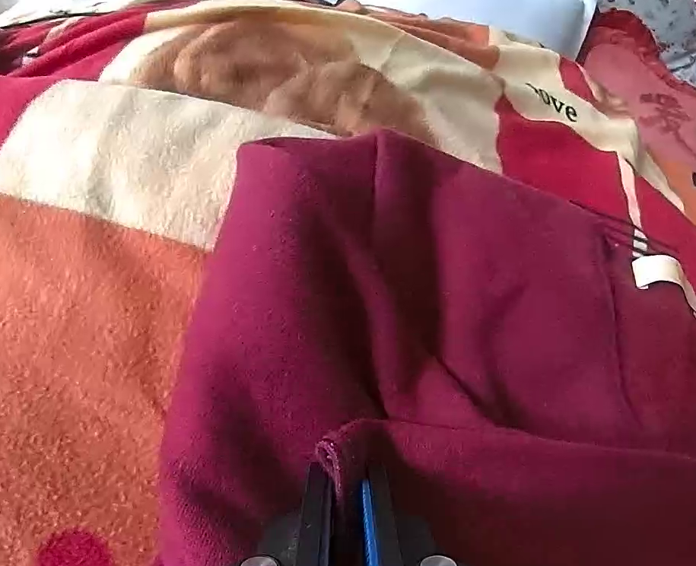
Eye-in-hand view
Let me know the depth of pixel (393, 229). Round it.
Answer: 6 inches.
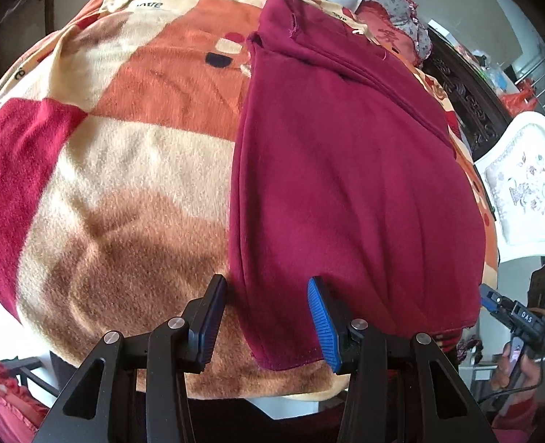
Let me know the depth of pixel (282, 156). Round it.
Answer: 6 inches.
